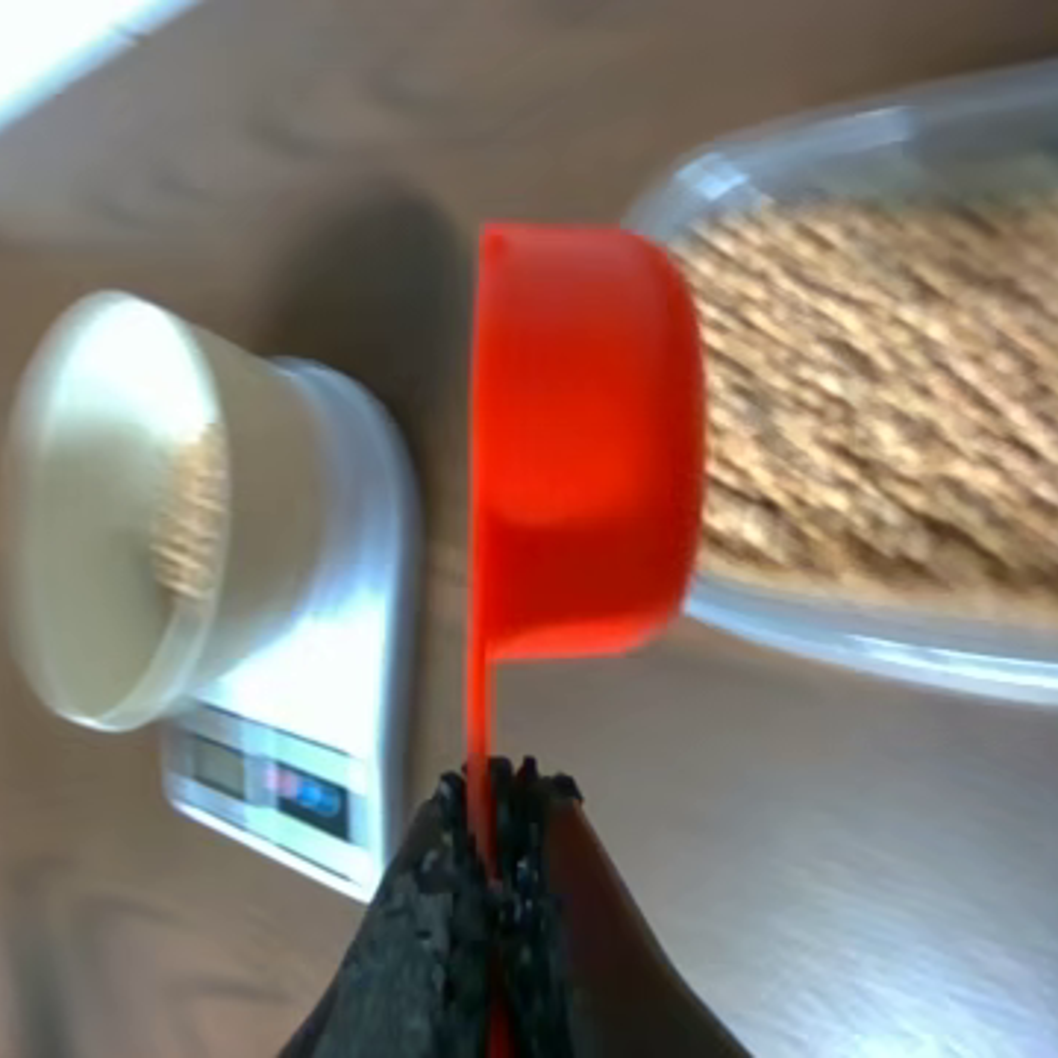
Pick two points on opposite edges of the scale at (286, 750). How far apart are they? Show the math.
Physical span ~ 20.1 cm
Edge pixels: (260, 849), (390, 428)
Span in the image = sqrt((390 - 260)**2 + (849 - 428)**2) = 441 px
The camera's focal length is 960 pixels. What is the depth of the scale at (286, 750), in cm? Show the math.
Distance = focal length * physical span / span in the image = 960 * 20.1 / 441 = 43.8 cm
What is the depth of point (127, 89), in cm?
59.9
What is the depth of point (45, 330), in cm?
66.5
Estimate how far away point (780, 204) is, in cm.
23.0
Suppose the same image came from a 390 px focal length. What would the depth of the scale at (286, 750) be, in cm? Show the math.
Distance = focal length * physical span / span in the image = 390 * 20.1 / 441 = 17.8 cm
